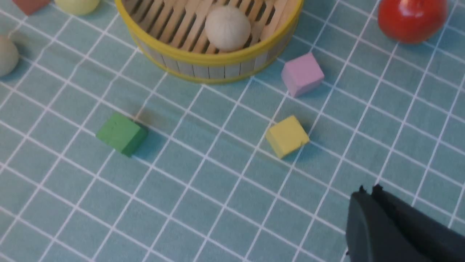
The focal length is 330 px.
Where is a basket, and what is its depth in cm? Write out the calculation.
Pixel: (165, 22)
Endpoints: (134, 41), (288, 41)
Size in the image = 288 - 134 = 154 px
Real size: about 18.1 cm
Depth = focal length * real size / size in the image = 330 * 18.1 / 154 = 38.8 cm
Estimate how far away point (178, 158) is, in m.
0.387
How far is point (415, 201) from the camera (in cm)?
38.7
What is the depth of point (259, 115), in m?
0.404
